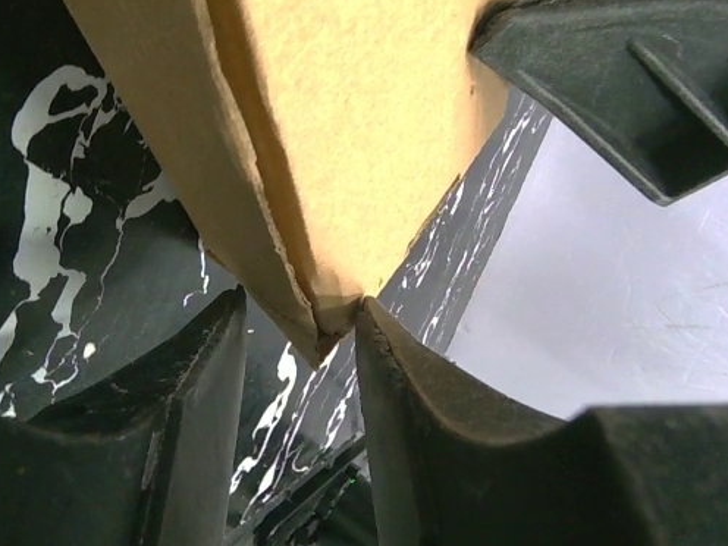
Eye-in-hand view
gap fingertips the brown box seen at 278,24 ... 8.7cm.
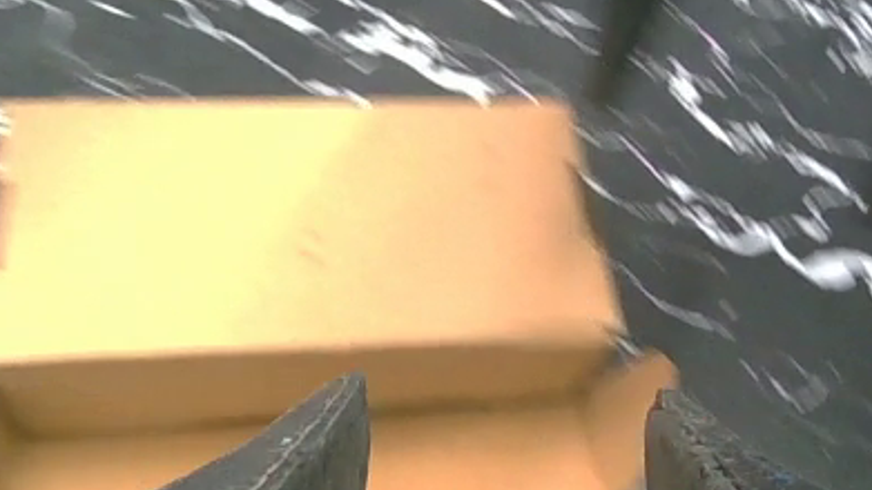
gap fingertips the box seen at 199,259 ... 13.5cm.
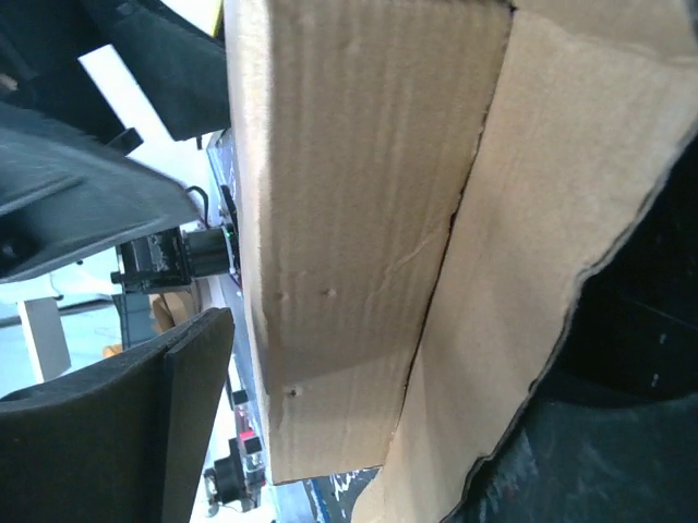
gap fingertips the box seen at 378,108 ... 9.4cm.
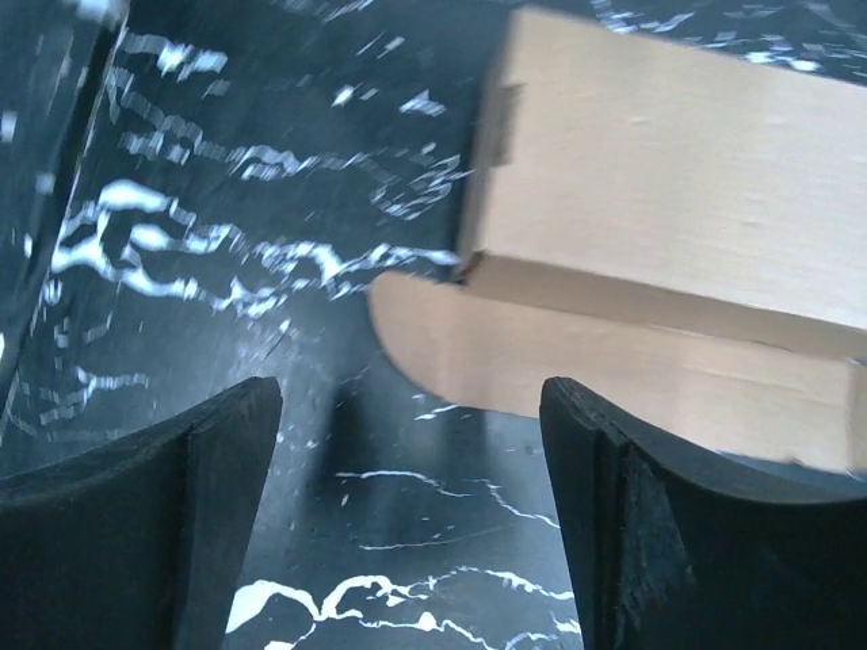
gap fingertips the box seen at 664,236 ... 10.2cm.
